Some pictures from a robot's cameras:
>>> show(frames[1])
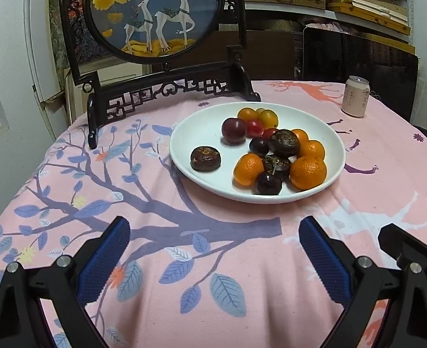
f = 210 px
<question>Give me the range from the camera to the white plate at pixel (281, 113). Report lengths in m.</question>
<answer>0.372</answer>
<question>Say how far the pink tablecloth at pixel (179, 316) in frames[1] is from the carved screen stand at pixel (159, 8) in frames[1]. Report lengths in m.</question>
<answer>0.495</answer>
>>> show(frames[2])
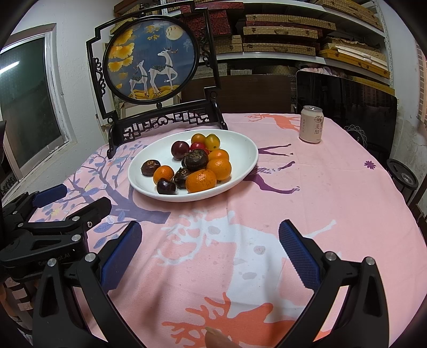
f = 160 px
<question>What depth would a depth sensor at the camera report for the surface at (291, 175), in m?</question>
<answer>0.274</answer>
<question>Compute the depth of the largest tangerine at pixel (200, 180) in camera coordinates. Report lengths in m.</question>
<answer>0.228</answer>
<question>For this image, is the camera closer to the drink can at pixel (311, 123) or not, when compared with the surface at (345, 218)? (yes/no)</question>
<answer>No</answer>
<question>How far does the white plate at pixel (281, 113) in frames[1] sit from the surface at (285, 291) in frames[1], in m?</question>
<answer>0.314</answer>
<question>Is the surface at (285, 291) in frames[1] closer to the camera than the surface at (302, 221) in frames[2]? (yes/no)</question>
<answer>Yes</answer>
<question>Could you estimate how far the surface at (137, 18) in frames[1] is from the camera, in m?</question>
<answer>0.315</answer>
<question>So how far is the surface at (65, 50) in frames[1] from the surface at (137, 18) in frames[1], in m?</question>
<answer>1.251</answer>
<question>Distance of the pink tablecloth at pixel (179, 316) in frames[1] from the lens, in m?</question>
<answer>0.146</answer>
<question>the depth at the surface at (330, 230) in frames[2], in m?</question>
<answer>0.168</answer>
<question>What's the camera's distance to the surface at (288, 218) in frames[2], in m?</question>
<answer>0.202</answer>
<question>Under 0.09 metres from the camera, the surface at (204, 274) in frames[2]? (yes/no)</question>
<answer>No</answer>
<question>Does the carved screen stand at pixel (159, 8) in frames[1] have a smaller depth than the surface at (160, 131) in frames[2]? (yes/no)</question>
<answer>Yes</answer>
